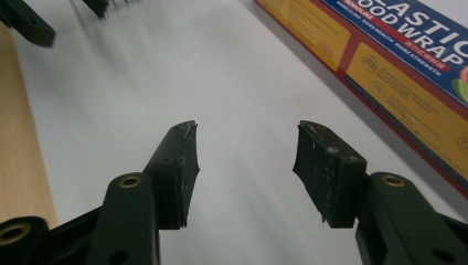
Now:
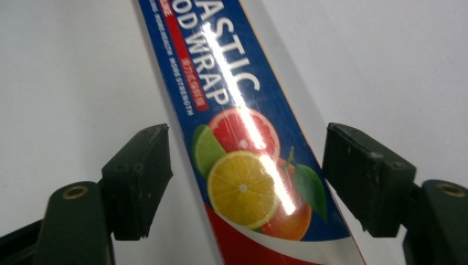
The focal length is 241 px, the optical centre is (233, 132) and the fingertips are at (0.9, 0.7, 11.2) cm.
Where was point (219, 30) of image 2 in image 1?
[418, 20]
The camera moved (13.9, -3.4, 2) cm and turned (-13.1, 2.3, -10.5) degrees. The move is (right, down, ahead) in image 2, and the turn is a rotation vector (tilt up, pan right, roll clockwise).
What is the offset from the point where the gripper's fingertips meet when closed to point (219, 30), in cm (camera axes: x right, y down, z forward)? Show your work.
Match in image 1: (418, 20)
Lens distortion: small
With the camera's turn undone = (418, 20) rotated by (13.1, -2.3, 10.5) degrees = (449, -10)
Shift in x = 449 − 219 = 230 px
Pixels from centre = 449 − 233 = 216 px
Depth = (focal length × move right − pixels from centre × move ahead) / shift = (241 × 13.9 − 216 × 2) / 230 = (3349.9 − 432) / 230 = 2917.9 / 230 = 12.7 cm
Right of the camera = (x − centre x) × depth / focal length = (219 − 233) × 12.7 / 241 = -0.7 cm
Down from the camera = (y − centre y) × depth / focal length = (30 − 132) × 12.7 / 241 = -5.4 cm
Offset = (right, down, depth) − fingertips = (-0.7, -5.4, 12.7) − (0.9, 0.7, 11.2) = (-1.6, -6.1, 1.5) cm
If I closed now, would that point be between the fingertips? no
